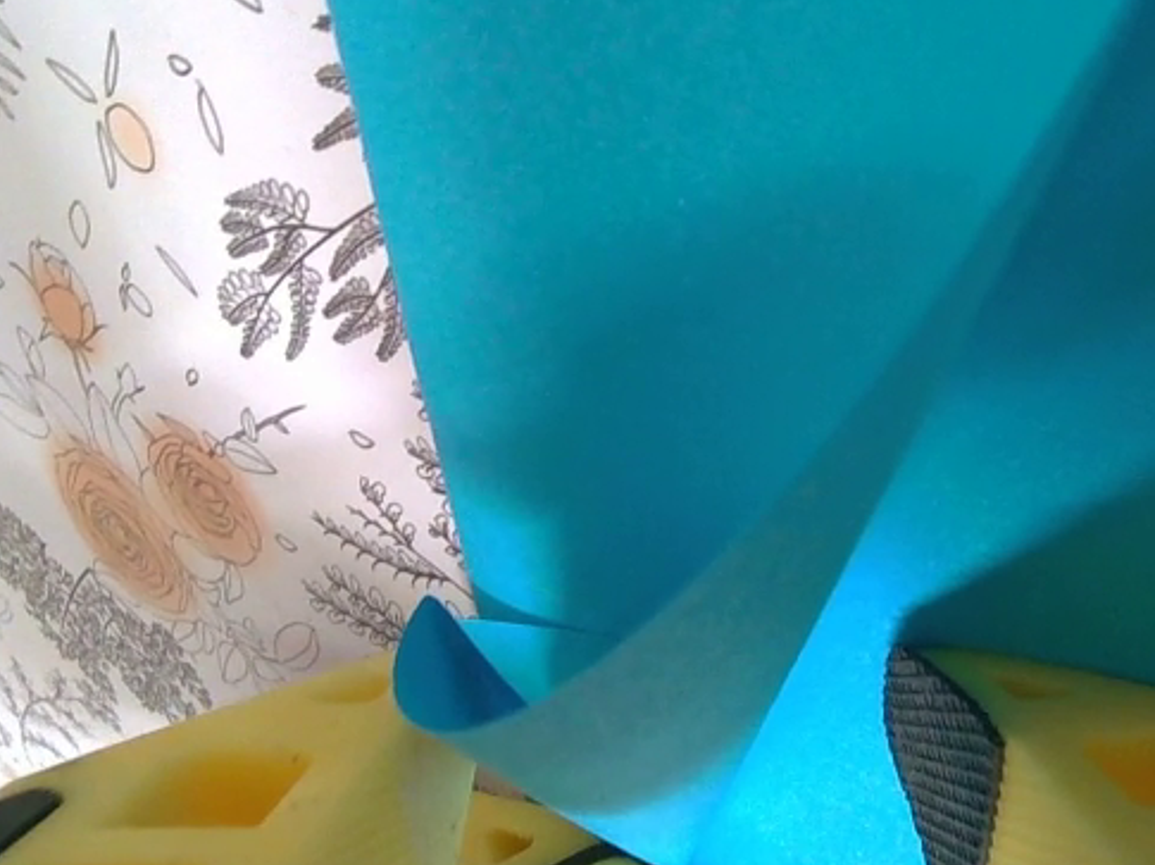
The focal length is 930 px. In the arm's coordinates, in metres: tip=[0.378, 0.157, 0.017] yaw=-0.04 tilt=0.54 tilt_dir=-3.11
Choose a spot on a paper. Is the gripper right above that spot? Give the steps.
Paper: at (756, 229)
Going straight down, the gripper lands at: (705, 674)
Error right in the picture ≈ 0.001 m
Error up in the picture ≈ 0.046 m
Picture right, in the arm's axes = (cos(yaw), sin(yaw)) = (cos(-0.04), sin(-0.04)) = (0.999, -0.040)
Picture up, in the arm's axes = (-sin(yaw), cos(yaw)) = (0.040, 0.999)
Move = error right * picture right + error up * picture up = 0.001 * (0.999, -0.040) + 0.046 * (0.040, 0.999) = (0.003, 0.046) m
Target = tip + move = (0.378, 0.157) + (0.003, 0.046) = (0.381, 0.203) m
Distance to move = sqrt(0.003^2 + 0.046^2) = 0.046 m
Lined up (within 0.02 m)? 0.046 >= 0.02, so no
